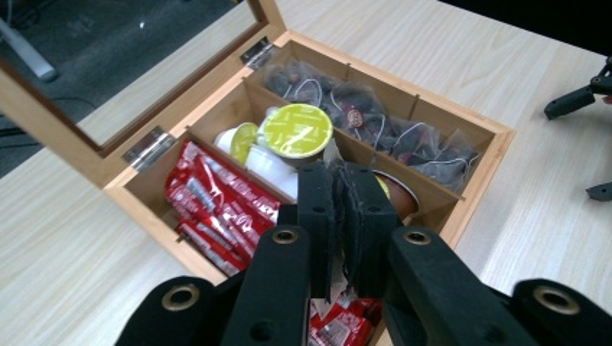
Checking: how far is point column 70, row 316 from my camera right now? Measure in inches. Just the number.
10.4
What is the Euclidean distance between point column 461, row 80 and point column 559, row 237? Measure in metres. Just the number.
0.200
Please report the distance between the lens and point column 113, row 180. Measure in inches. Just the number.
9.5
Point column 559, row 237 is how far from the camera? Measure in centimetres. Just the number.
27.5
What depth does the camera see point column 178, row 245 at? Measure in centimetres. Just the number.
21.2
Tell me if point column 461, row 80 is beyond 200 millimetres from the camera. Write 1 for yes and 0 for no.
1
